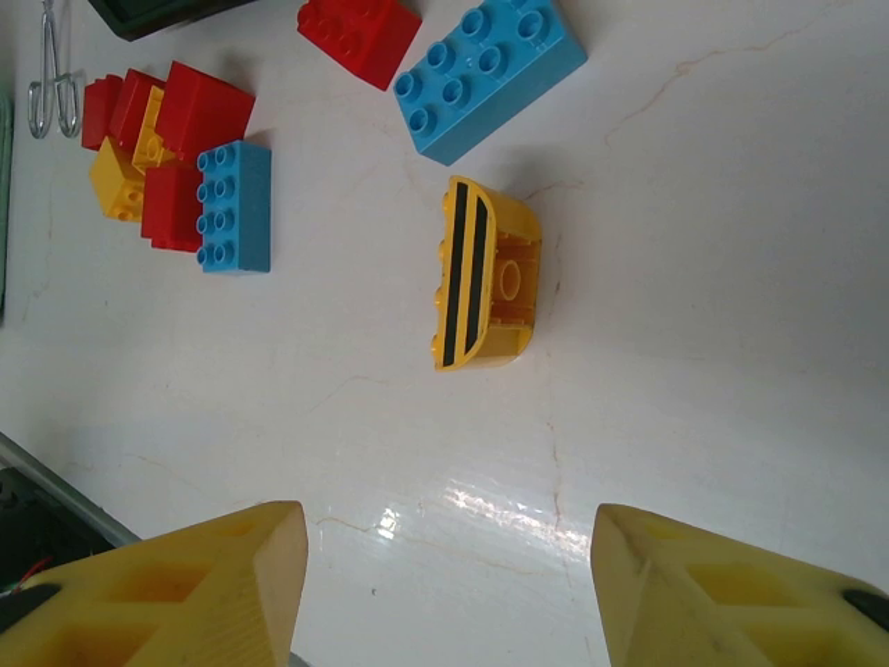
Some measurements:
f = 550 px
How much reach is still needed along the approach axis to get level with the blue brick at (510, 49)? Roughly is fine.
13 centimeters
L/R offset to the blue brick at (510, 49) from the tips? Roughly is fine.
2 centimeters to the right
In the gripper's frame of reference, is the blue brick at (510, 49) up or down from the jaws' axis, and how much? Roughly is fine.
8 centimeters up
